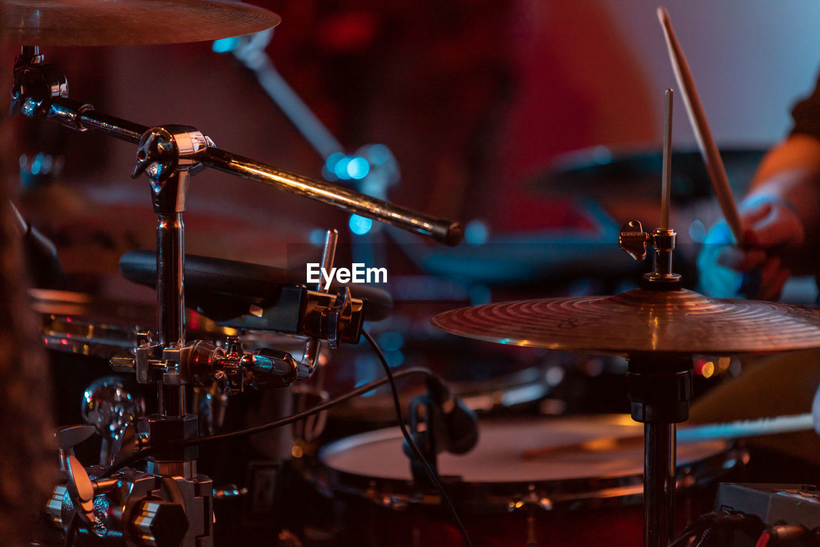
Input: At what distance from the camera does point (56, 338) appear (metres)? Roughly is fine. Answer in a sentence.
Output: From the viewpoint of this photo, point (56, 338) is 1.01 metres away.
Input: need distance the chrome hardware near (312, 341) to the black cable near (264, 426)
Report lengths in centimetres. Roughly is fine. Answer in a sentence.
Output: As the crow flies, the chrome hardware near (312, 341) to the black cable near (264, 426) is 8 centimetres.
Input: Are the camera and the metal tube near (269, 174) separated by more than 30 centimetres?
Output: Yes
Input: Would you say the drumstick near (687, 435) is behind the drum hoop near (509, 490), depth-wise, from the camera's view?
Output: Yes
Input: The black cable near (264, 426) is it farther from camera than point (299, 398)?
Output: No
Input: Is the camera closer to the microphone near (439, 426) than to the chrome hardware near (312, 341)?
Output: No
